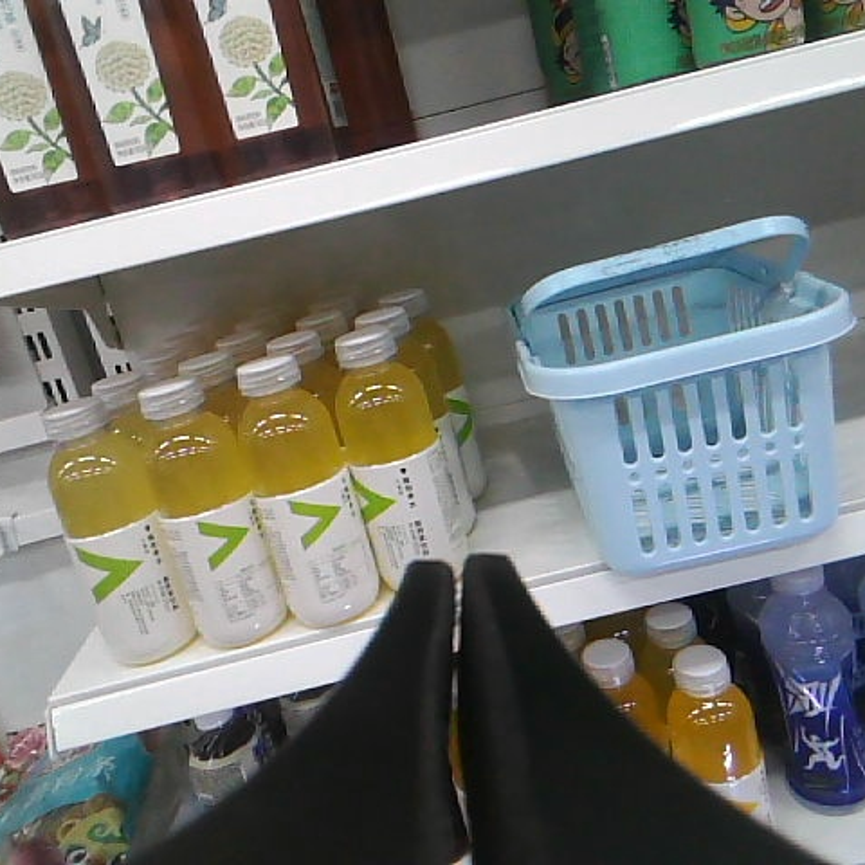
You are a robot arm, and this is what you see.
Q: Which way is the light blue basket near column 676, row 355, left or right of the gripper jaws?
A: right
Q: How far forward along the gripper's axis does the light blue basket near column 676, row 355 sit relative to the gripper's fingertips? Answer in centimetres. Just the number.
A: 37.1
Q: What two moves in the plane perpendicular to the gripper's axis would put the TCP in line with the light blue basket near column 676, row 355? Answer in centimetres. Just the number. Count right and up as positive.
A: (13.0, -9.0)
